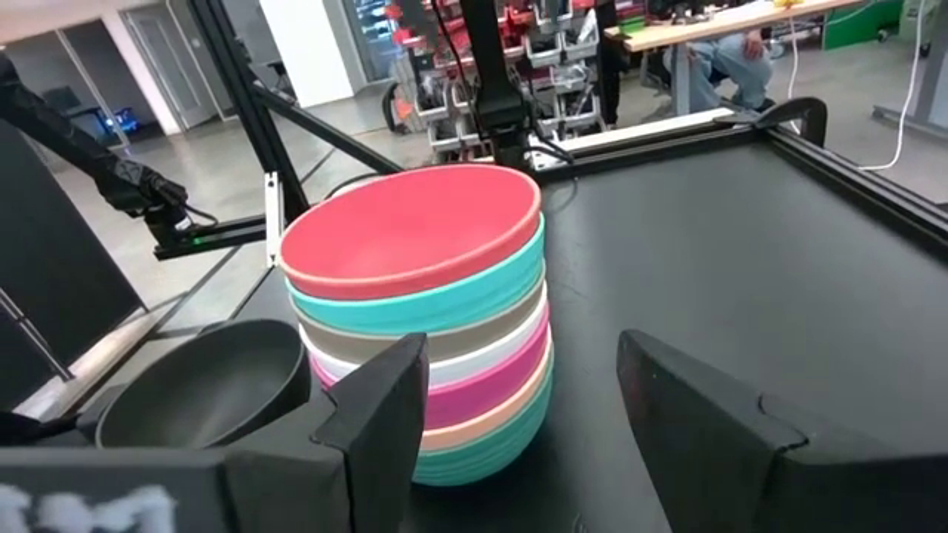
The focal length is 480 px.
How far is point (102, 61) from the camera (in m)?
4.868
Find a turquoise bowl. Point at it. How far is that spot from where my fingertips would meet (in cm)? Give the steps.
Where the fingertips would meet: pixel (523, 349), depth ≈ 10.9 cm
Turquoise bowl: pixel (452, 467), depth ≈ 27.1 cm
Ahead = object depth - fingertip depth = 27.1 - 10.9 = 16.2 cm
Right of the fingertips ≈ -2.5 cm
Down from the fingertips ≈ 9.5 cm
Distance = sqrt(ahead^2 + right^2 + down^2) = sqrt(16.2^2 + (-2.5)^2 + 9.5^2) = 18.9 cm
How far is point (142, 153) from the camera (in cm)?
502.6
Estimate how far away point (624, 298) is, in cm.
44.9
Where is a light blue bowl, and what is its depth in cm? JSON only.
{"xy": [436, 310], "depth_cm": 22.1}
